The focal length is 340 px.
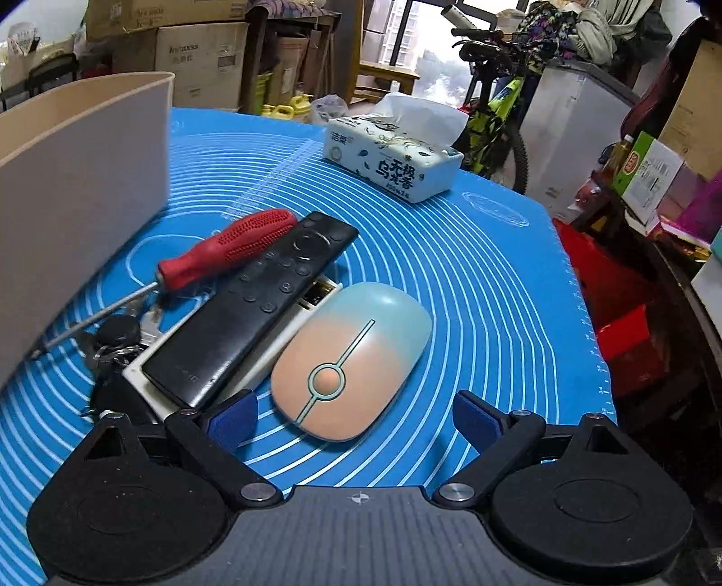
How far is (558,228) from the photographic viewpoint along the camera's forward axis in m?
0.808

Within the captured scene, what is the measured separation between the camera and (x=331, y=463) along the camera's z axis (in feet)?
0.481

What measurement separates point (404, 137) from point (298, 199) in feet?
0.426

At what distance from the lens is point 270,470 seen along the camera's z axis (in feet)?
0.452

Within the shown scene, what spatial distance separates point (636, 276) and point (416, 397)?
87.3 centimetres

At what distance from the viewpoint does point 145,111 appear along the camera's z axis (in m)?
0.155

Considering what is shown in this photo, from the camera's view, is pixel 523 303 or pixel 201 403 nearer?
pixel 201 403

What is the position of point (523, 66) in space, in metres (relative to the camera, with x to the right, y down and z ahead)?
(0.568, -0.875, 0.831)

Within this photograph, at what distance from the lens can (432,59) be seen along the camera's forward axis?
2.213 metres

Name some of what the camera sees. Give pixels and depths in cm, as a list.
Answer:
- red-handled screwdriver (226, 248): 19.2 cm
- blue mat (488, 280): 26.9 cm
- white box (275, 347): 16.3 cm
- tissue pack (393, 158): 30.6 cm
- black remote (253, 311): 15.8 cm

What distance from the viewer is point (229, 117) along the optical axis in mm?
424

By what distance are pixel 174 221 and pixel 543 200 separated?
4.331 feet

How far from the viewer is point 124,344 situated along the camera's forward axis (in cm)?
14.4

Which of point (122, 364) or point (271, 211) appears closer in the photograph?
point (122, 364)

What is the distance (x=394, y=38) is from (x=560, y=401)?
3.092 metres

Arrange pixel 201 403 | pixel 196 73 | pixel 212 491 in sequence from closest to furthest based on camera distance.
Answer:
pixel 212 491
pixel 201 403
pixel 196 73

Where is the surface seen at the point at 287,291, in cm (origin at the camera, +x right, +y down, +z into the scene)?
(-3.7, -1.3, 17.1)

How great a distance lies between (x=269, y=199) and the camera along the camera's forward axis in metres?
0.283
